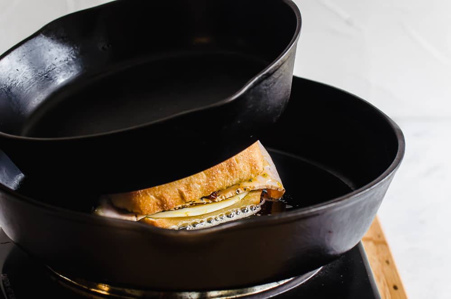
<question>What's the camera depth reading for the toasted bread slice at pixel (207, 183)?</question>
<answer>47.9 cm</answer>
